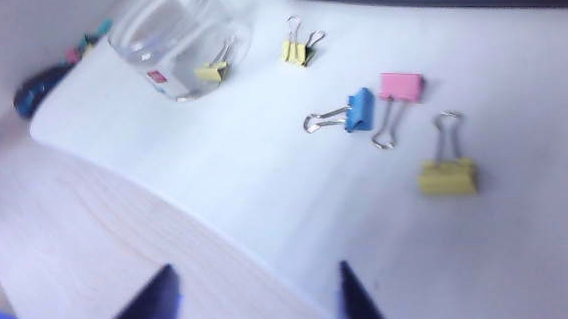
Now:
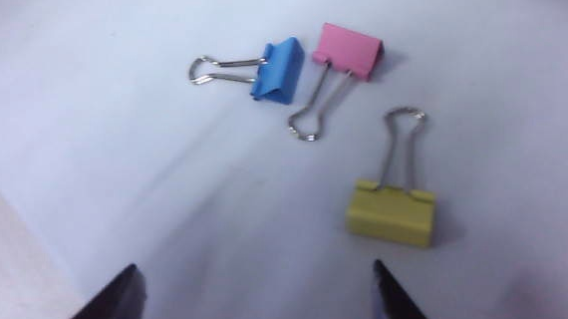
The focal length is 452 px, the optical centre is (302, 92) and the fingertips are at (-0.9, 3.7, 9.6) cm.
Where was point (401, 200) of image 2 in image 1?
[451, 168]
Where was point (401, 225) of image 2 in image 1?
[452, 181]
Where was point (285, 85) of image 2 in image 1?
[365, 118]
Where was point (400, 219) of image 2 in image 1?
[450, 177]
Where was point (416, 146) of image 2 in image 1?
[458, 134]
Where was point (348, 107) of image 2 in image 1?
[409, 121]
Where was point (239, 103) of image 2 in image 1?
[339, 136]
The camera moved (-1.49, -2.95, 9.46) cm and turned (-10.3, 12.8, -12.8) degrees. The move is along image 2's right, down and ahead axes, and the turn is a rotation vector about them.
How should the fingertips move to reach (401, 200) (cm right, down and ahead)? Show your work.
In image 1: (451, 168)
Lens distortion: small
Corrected for the turn = (451, 168) rotated by (10.3, -12.8, 12.8) degrees = (334, 103)
Shift in y = 103 - 200 = -97 px
Pixels from centre = 103 - 92 = 11 px
Depth = (focal length * move down - pixels from centre * move ahead) / shift = (452 * (-2.95) - 11 * 9.46) / (-97) = (-1333.4 - 104.06) / (-97) = -1437.46 / (-97) = 14.8 cm
Right of the camera = (x - centre x) * depth / focal length = (401 - 302) * 14.8 / 452 = 3.2 cm
Down from the camera = (y - centre y) * depth / focal length = (200 - 92) * 14.8 / 452 = 3.5 cm
Offset = (right, down, depth) - fingertips = (3.2, 3.5, 14.8) - (-0.9, 3.7, 9.6) = (4.1, -0.2, 5.2) cm
Would closing now pinch that exact spot? no
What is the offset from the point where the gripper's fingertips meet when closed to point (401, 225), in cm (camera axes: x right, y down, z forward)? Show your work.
In image 1: (452, 181)
Lens distortion: small
Corrected for the turn = (452, 181) rotated by (10.3, -12.8, 12.8) degrees = (332, 115)
Shift in y = 115 - 225 = -110 px
Pixels from centre = 115 - 92 = 23 px
Depth = (focal length * move down - pixels from centre * move ahead) / shift = (452 * (-2.95) - 23 * 9.46) / (-110) = (-1333.4 - 217.58) / (-110) = -1550.98 / (-110) = 14.1 cm
Right of the camera = (x - centre x) * depth / focal length = (401 - 302) * 14.1 / 452 = 3.1 cm
Down from the camera = (y - centre y) * depth / focal length = (225 - 92) * 14.1 / 452 = 4.1 cm
Offset = (right, down, depth) - fingertips = (3.1, 4.1, 14.1) - (-0.9, 3.7, 9.6) = (4.0, 0.4, 4.5) cm
Would closing now pinch that exact spot? no
